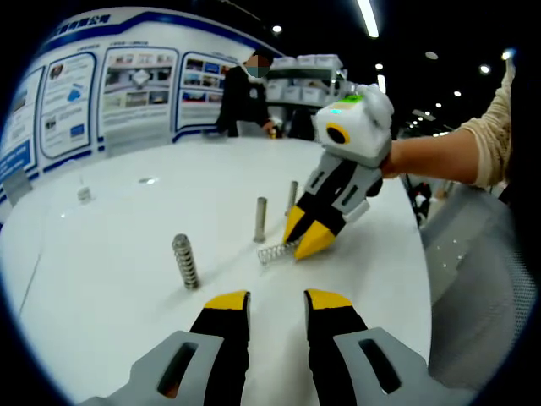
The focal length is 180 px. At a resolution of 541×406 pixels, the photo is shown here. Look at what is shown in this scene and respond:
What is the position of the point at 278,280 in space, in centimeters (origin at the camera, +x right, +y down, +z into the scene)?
(0.6, 7.4, 17.3)

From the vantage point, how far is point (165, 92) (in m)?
1.49

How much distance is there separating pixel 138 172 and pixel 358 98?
22.12 inches

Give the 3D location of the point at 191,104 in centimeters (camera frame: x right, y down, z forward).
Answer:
(-104.1, -131.3, 184.9)

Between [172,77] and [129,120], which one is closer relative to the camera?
[129,120]

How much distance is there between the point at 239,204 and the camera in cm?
31.3

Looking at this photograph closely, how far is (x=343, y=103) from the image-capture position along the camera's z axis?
0.15 meters

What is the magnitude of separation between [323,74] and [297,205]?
2.66 meters

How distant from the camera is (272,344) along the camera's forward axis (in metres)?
0.11

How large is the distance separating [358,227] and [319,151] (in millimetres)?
882

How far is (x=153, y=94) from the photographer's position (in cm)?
137.7

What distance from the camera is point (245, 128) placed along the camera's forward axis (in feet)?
4.70

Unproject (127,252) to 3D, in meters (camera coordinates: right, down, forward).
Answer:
(-0.182, 0.056, 0.164)

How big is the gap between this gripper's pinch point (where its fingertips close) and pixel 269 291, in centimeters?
5.0

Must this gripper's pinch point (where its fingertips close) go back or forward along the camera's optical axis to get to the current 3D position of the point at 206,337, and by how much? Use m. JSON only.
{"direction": "back", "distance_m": 0.063}

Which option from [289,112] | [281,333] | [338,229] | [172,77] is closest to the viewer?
[281,333]

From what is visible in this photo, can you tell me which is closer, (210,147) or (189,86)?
(210,147)

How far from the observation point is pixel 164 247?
188 mm

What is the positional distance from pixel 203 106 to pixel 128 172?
2060 mm

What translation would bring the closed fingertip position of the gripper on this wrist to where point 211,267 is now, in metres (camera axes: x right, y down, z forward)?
(-0.069, 0.006, 0.061)

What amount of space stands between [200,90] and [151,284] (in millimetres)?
2493

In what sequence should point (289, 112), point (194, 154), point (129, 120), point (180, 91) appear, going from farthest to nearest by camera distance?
point (289, 112) → point (180, 91) → point (129, 120) → point (194, 154)

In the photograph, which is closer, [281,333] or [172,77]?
[281,333]

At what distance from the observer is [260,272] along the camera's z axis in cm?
18.0

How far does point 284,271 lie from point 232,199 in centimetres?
18.7

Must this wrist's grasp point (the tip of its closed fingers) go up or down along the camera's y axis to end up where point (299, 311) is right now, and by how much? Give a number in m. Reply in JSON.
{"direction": "down", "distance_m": 0.035}

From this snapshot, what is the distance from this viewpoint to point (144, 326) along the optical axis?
0.10 metres
